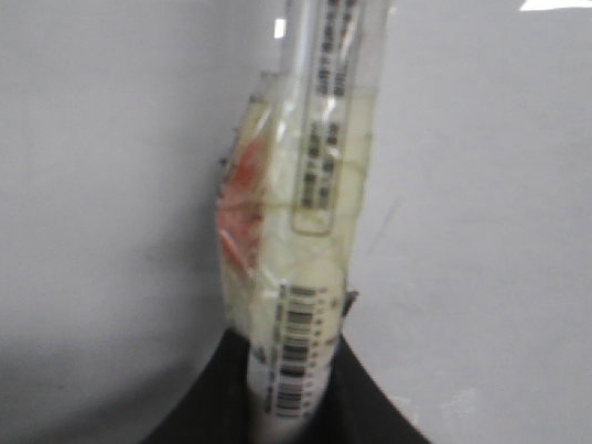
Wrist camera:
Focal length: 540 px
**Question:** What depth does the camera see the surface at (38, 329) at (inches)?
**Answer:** Depth: 4.9 inches.

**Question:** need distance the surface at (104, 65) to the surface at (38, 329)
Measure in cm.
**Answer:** I get 6.2 centimeters.

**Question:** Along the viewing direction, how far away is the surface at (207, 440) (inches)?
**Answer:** Looks like 2.8 inches.

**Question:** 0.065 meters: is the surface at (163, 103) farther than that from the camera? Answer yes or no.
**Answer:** yes

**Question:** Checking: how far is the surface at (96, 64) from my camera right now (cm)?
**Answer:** Approximately 10.9 centimeters.

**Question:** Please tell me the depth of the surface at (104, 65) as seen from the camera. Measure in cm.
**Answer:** Approximately 10.9 centimeters.

